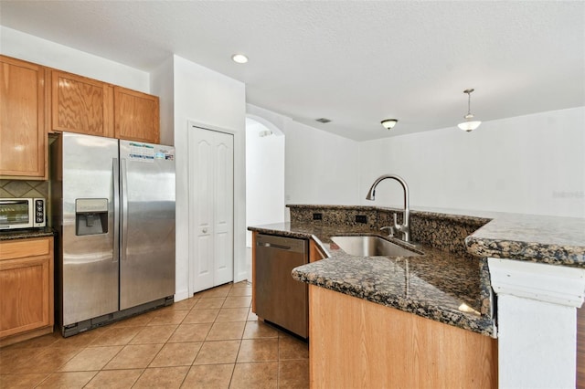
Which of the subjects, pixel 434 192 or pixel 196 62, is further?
pixel 434 192

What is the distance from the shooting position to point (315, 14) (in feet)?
6.97

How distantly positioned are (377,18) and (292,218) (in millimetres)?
1993

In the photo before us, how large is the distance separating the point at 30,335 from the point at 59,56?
257 centimetres

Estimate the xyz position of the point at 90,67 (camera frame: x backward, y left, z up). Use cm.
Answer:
(-280, 216, 136)

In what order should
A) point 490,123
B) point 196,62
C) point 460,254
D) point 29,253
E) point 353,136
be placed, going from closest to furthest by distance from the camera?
point 460,254
point 29,253
point 196,62
point 490,123
point 353,136

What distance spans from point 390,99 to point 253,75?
2.19m

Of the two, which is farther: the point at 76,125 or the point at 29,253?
the point at 76,125

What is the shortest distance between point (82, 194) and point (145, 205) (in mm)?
480

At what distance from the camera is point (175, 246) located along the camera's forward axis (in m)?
2.74

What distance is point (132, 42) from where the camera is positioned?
2.56 meters

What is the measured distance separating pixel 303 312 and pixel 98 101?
2771 millimetres

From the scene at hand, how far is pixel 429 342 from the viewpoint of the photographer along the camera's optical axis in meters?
0.73

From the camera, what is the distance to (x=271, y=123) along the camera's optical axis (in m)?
4.74

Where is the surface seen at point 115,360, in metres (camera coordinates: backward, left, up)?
(-1.82, 1.22, -1.15)

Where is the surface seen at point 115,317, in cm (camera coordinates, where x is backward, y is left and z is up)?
(-235, 158, -110)

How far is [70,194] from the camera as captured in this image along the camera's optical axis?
2.09 metres

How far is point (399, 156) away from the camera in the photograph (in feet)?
21.7

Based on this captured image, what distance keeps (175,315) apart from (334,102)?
3.61 meters

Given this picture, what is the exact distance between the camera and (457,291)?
80cm

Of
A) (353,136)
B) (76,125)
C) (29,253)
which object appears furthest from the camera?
(353,136)

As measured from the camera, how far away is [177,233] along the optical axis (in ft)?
9.25

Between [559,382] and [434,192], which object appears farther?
[434,192]
